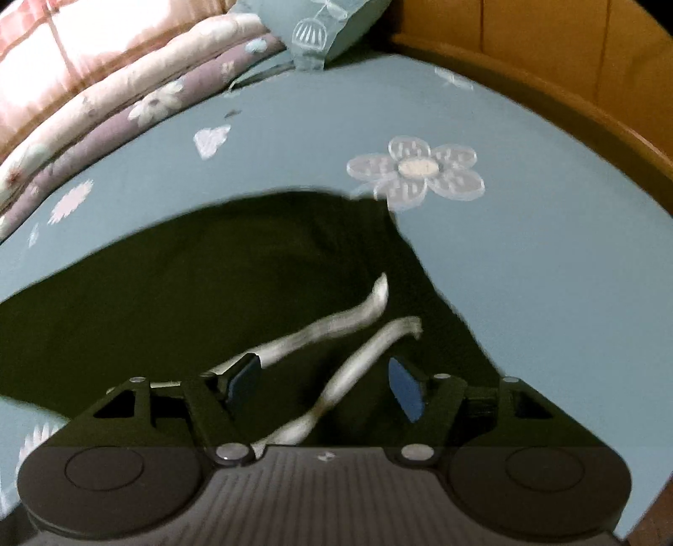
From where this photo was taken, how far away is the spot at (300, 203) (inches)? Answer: Maybe 10.4 inches.
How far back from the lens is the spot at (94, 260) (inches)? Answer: 12.1 inches or so.
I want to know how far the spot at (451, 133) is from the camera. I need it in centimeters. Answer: Somewhere near 34.0 centimeters.
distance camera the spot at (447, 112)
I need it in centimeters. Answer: Its depth is about 37.7 centimeters.
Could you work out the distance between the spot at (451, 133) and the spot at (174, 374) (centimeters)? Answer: My estimate is 39.6 centimeters.
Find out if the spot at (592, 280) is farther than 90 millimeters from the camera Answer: Yes.
